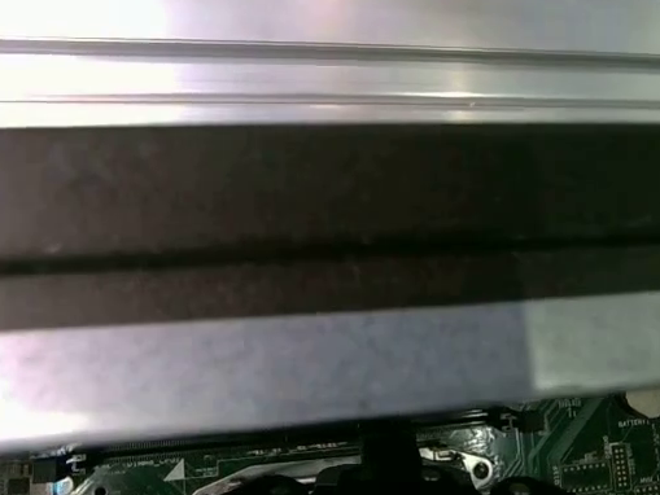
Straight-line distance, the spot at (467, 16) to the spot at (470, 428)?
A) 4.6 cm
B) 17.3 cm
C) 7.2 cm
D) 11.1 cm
B
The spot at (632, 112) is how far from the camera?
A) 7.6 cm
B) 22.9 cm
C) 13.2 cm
B
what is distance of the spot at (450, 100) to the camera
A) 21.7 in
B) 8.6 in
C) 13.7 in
B
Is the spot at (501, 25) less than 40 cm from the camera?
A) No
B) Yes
B
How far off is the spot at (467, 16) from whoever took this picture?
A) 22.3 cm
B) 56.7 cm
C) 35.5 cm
A
